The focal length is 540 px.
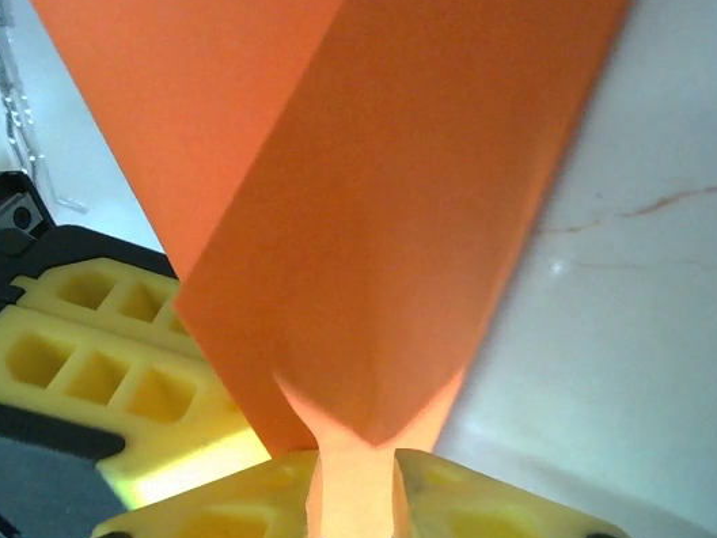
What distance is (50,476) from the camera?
0.087 metres

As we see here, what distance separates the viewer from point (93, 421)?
0.089 metres

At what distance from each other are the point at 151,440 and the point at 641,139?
8.5 centimetres

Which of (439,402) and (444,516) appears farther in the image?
(439,402)

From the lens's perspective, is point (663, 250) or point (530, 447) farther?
point (530, 447)

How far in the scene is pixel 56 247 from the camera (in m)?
0.117

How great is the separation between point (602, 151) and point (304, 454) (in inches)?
2.46

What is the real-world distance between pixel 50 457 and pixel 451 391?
69 millimetres

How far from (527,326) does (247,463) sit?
0.056 meters

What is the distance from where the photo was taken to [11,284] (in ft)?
0.348

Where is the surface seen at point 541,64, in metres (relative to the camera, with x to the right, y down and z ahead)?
(0.021, -0.023, 0.061)

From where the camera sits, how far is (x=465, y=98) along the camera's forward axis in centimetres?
6.4

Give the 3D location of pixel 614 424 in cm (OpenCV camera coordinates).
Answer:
(3.7, 2.2, 7.6)

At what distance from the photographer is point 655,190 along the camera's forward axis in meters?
0.061

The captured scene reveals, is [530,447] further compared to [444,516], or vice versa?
[530,447]

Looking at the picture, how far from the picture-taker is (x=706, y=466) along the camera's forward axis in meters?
0.068

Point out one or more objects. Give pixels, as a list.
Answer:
- paper [379, 205]

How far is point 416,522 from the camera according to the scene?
6.6cm
